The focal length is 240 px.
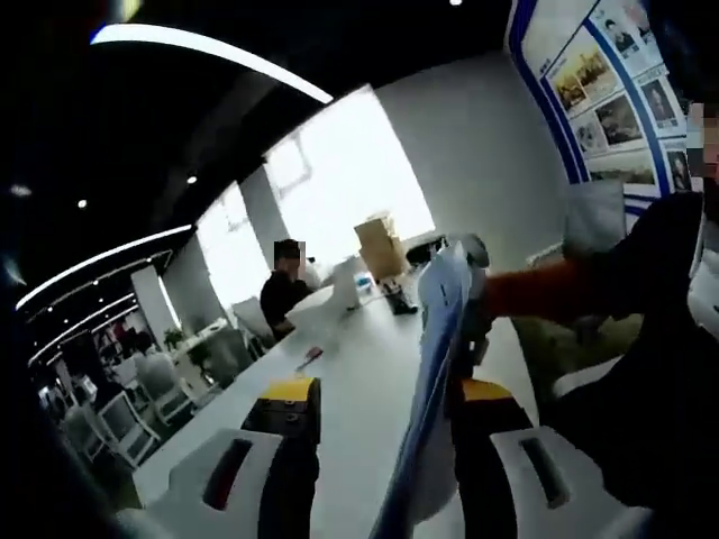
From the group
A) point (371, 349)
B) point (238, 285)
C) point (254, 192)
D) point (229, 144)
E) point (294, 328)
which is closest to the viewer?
point (371, 349)

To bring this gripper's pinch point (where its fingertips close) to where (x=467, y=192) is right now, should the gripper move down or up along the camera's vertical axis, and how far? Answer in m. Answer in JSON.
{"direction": "up", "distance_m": 0.821}

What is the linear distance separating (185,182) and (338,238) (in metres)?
2.479

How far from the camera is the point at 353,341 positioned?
930 mm

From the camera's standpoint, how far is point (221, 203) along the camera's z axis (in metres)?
3.210

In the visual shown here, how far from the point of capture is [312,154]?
2.522m

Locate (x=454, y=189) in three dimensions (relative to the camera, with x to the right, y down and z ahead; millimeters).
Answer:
(742, -808, 2188)

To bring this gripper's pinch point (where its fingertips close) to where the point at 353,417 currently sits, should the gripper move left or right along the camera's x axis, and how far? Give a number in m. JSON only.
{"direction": "left", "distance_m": 0.063}

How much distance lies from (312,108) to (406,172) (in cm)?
143.7

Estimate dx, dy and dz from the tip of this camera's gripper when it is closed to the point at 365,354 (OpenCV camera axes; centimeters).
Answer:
(-4.7, 24.5, 67.4)

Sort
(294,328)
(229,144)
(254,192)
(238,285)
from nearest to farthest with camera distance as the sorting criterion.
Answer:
(294,328)
(229,144)
(254,192)
(238,285)

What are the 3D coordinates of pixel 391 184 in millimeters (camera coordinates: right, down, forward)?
(122, -895, 2371)

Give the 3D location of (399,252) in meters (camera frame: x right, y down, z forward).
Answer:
(0.152, -0.142, 1.850)

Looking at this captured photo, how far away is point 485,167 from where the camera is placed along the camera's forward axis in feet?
6.614

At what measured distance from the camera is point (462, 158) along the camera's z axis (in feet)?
6.765

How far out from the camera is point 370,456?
364mm

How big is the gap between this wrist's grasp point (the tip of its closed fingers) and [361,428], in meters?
0.453

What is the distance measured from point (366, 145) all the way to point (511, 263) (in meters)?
1.995

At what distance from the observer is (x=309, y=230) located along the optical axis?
111.82 inches

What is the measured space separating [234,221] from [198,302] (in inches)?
104.67

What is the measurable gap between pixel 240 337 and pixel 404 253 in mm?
1457

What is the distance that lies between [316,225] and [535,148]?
263.2 centimetres

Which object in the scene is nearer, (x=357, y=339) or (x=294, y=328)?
(x=357, y=339)

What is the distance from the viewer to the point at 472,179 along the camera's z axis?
2097 millimetres

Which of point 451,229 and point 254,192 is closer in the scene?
point 451,229

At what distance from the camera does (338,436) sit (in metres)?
0.445

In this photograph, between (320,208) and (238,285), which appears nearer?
(320,208)
